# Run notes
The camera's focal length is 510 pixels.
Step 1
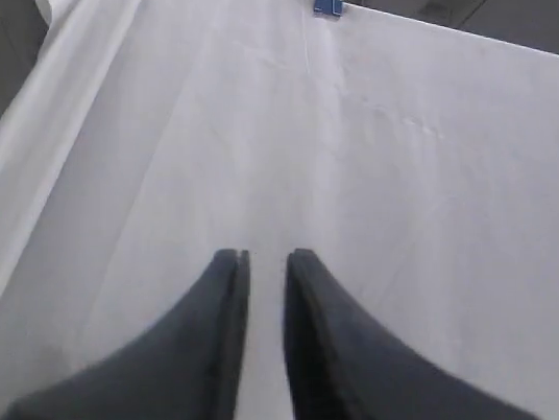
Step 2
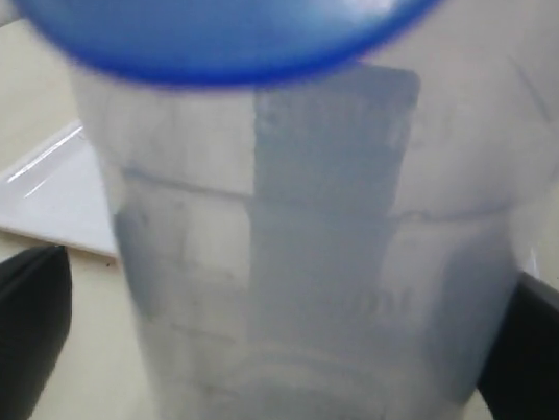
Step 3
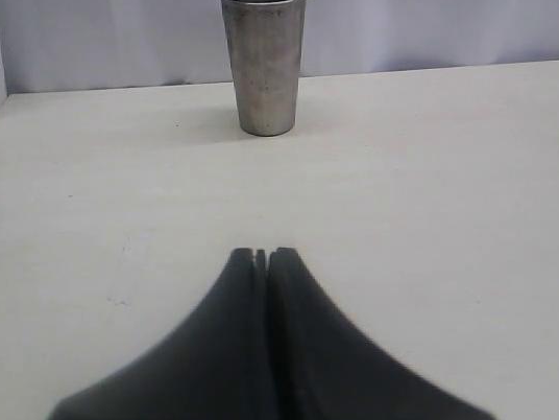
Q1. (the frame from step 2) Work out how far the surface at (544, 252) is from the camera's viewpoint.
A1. 23.6cm

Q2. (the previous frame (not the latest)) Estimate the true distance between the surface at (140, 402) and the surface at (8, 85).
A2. 31.0cm

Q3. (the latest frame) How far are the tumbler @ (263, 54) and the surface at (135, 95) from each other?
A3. 23.2cm

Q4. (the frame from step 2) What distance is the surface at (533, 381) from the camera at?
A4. 8.7cm

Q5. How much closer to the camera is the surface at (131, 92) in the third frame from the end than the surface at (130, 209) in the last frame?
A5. 9.5cm

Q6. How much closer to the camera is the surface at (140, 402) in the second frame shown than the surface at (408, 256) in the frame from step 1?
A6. 17.2cm

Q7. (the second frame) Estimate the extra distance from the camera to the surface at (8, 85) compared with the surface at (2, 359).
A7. 30.2cm

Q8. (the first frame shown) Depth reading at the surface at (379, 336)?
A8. 8.0cm

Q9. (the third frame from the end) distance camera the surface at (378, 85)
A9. 40.3cm

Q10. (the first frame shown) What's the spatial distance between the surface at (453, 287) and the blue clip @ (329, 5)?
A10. 25.3cm

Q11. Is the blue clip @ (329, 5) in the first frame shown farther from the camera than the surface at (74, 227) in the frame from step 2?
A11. yes

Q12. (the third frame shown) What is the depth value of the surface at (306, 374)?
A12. 6.8cm

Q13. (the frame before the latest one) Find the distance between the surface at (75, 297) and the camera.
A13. 11.2cm

